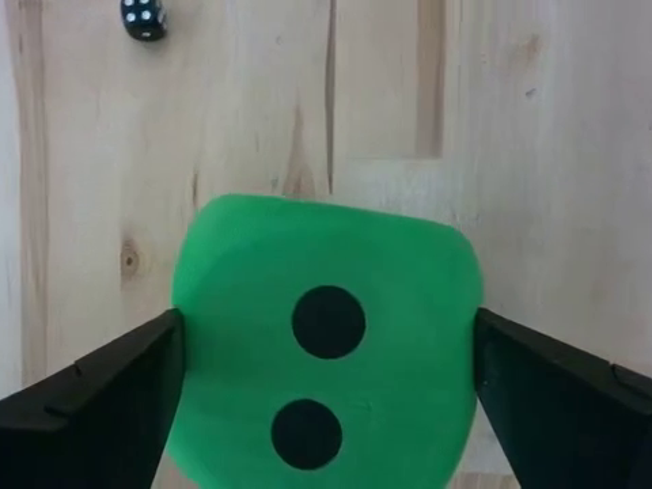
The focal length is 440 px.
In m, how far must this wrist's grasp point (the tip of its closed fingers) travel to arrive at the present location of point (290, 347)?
0.013

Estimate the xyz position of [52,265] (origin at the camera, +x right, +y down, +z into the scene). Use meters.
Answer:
(-0.116, 0.009, 0.176)

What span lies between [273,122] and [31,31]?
0.356 feet

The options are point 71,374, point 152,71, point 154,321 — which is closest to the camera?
point 71,374

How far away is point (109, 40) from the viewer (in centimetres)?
17.4

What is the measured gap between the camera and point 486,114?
7.10 inches

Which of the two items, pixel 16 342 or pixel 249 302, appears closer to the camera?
pixel 249 302

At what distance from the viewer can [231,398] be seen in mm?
101

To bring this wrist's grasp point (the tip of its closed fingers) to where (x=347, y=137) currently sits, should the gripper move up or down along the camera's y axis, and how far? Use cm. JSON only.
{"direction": "up", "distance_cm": 6.3}

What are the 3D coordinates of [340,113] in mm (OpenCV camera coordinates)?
(5, -53, 178)

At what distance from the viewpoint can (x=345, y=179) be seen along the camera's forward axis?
0.588ft

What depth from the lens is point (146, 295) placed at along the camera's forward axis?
0.177 meters

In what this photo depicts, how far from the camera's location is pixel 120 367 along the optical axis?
0.232 feet

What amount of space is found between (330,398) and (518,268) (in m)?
0.114

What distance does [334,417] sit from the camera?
0.332 feet

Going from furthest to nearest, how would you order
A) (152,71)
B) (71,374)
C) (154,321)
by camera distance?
1. (152,71)
2. (154,321)
3. (71,374)

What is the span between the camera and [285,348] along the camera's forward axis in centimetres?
10.1

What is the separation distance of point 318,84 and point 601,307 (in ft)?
0.473

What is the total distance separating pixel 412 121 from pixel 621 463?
13.9 centimetres

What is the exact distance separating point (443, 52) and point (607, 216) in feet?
0.303

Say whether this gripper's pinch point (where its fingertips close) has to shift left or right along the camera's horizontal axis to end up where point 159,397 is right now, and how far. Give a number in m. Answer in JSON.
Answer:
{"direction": "left", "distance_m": 0.034}

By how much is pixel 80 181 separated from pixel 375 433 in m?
0.152

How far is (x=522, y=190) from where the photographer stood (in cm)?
18.2

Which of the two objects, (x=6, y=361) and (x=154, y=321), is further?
(x=6, y=361)

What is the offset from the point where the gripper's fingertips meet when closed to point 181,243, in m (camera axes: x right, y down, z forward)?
(-0.061, -0.020, 0.068)

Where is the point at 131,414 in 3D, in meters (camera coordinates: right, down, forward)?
(-0.034, 0.029, 0.073)

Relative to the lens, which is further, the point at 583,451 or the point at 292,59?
the point at 292,59
